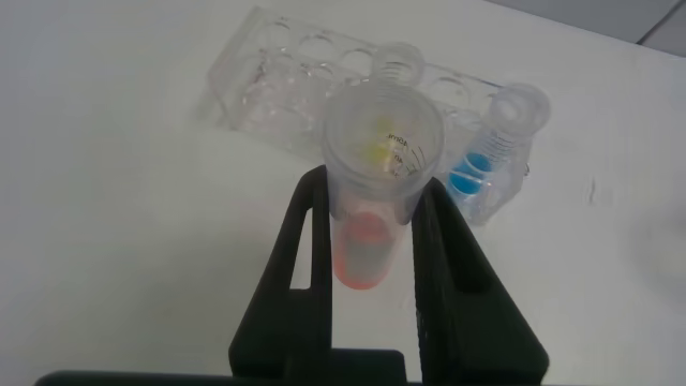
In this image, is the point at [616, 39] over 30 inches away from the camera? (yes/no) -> No.
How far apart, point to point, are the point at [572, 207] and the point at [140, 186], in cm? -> 37.1 centimetres.
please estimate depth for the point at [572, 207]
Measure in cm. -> 29.3 centimetres.
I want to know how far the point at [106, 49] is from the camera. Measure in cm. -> 35.8 centimetres.
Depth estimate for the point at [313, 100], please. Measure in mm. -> 313 millimetres.
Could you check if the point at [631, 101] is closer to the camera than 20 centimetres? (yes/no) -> No.
